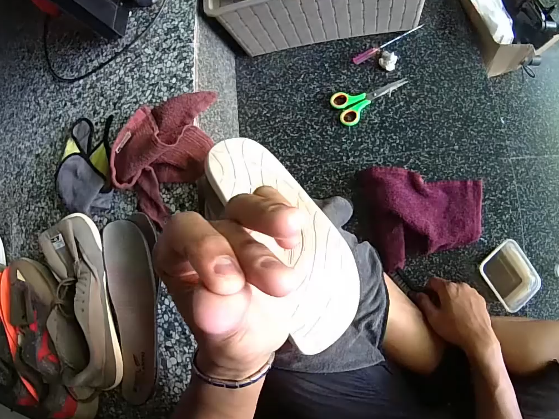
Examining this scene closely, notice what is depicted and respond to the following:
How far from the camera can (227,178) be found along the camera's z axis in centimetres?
39.3

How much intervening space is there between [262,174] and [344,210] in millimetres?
131

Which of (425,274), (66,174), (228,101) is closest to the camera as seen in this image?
(66,174)

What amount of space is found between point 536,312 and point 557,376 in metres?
0.330

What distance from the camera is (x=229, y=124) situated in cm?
59.7

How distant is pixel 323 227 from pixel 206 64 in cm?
34.5

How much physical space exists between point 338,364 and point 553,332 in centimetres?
33.3

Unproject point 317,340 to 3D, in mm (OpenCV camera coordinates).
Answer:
(43, 149, 369)

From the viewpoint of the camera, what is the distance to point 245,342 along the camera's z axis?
17.1 cm

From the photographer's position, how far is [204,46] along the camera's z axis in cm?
52.4

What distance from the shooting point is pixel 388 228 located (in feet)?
1.688

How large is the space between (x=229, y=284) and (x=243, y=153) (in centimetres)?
30.9

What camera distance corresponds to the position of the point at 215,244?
0.125 meters

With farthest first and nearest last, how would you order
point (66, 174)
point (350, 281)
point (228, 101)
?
point (228, 101) → point (66, 174) → point (350, 281)

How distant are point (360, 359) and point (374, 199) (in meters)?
0.256

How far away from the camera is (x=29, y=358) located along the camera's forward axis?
394mm

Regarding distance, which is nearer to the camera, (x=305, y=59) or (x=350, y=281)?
(x=350, y=281)

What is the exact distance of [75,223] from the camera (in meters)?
0.450

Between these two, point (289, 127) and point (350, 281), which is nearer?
point (350, 281)

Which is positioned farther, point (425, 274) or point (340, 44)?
point (340, 44)

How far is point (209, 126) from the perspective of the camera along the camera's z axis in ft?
1.699

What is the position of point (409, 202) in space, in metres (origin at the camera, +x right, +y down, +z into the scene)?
(0.205, -0.013, 0.515)

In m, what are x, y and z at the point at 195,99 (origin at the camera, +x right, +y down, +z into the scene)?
(-0.121, -0.160, 0.467)
